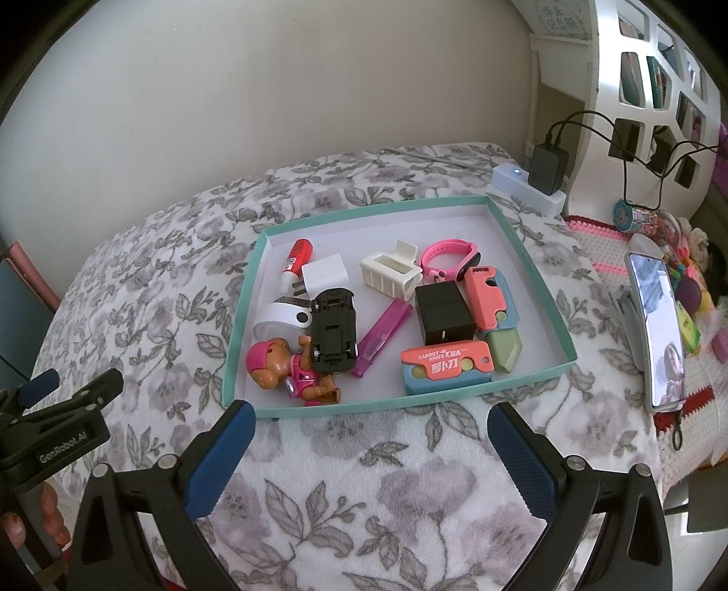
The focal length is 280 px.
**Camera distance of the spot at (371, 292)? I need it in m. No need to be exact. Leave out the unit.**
0.27

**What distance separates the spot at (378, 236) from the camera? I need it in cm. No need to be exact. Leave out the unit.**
32

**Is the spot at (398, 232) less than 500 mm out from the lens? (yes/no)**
Yes

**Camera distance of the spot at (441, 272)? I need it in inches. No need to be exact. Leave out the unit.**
10

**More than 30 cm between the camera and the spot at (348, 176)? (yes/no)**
Yes

